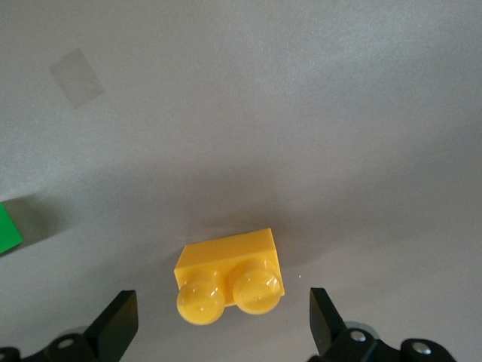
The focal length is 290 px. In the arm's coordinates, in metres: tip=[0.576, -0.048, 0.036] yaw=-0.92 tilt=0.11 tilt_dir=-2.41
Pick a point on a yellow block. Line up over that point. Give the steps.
Yellow block: pixel (224, 271)
Spot straight below the gripper: (225, 294)
Gap right in the image ≈ 0.000 m
Gap up in the image ≈ 0.008 m
Image right, in the arm's axes = (cos(yaw), sin(yaw)) = (cos(-0.92), sin(-0.92)) = (0.606, -0.796)
Image up, in the arm's axes = (-sin(yaw), cos(yaw)) = (0.796, 0.606)
Move = gap right × image right + gap up × image up = 0.000 × (0.606, -0.796) + 0.008 × (0.796, 0.606) = (0.006, 0.005) m
Goal = tip + move = (0.576, -0.048) + (0.006, 0.005) = (0.582, -0.043) m
Distance to move = √(0.006² + 0.005²) = 0.008 m
Lined up before the move (within 0.02 m)? 0.008 < 0.02, so yes
